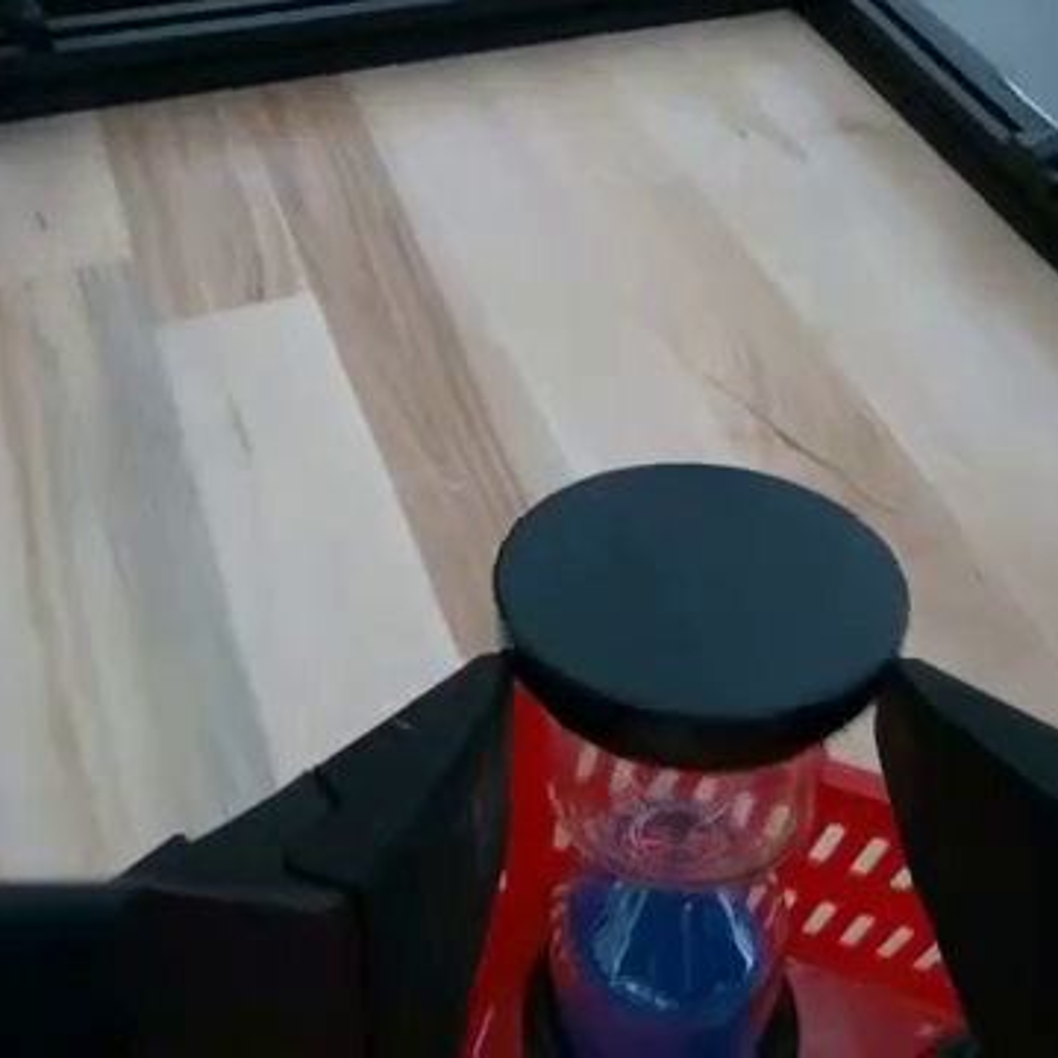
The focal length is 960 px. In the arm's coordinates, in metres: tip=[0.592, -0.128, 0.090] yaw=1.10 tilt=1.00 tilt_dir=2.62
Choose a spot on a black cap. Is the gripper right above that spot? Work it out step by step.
Black cap: at (695, 598)
Where the gripper would land: (701, 694)
Offset right in the picture ~ -0.002 m
Offset up in the picture ~ 0.006 m
Picture right, in the arm's axes = (cos(yaw), sin(yaw)) = (cos(1.10), sin(1.10)) = (0.454, 0.891)
Picture up, in the arm's axes = (-sin(yaw), cos(yaw)) = (-0.891, 0.454)
Move = offset right * picture right + offset up * picture up = -0.002 * (0.454, 0.891) + 0.006 * (-0.891, 0.454) = (-0.006, 0.001) m
New position = tip + move = (0.592, -0.128) + (-0.006, 0.001) = (0.586, -0.127) m
Length of the move = sqrt((-0.006)**2 + 0.001**2) = 0.006 m
Lined up (within 0.02 m)? 0.006 < 0.02, so yes
